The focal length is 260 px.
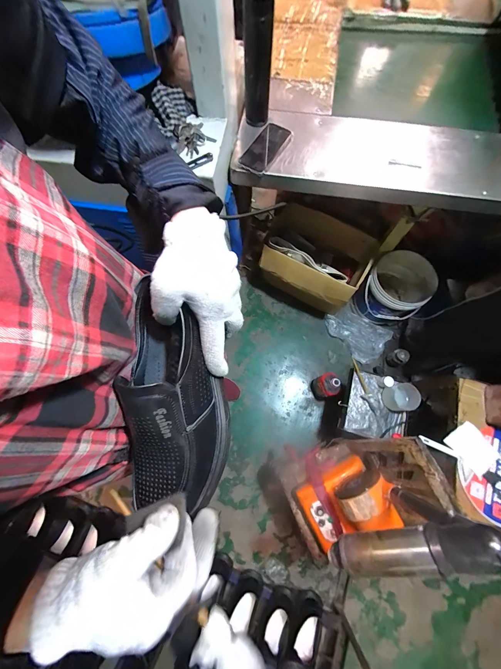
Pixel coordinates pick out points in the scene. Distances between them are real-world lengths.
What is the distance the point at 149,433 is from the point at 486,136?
106.2 centimetres

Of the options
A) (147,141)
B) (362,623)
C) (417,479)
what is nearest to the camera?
(147,141)

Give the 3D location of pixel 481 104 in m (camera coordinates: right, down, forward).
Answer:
(0.699, -0.693, 0.777)

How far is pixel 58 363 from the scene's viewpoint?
165mm

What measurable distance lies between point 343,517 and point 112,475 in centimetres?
68.7

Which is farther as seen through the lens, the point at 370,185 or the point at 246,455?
the point at 246,455

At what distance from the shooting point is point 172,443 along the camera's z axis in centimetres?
26.2

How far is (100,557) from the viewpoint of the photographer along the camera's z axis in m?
0.21

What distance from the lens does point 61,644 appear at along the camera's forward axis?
0.621 feet

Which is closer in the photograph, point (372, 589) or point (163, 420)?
point (163, 420)

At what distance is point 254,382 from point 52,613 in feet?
3.54

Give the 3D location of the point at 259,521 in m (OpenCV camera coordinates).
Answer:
(0.037, 0.809, 1.113)

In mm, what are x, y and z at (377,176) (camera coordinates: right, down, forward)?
(326, -404, 660)

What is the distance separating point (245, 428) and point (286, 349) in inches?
18.41

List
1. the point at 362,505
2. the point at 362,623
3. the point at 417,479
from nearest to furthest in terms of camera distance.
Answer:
the point at 362,505
the point at 417,479
the point at 362,623

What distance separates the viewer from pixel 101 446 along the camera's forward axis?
0.26m

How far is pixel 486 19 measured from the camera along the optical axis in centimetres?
83.3

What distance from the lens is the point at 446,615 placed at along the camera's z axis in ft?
3.48

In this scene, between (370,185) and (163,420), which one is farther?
(370,185)

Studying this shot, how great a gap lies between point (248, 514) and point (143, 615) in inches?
43.20

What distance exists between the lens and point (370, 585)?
1.11 meters

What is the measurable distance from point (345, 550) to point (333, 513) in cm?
31.5

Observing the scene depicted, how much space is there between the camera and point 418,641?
1052 mm
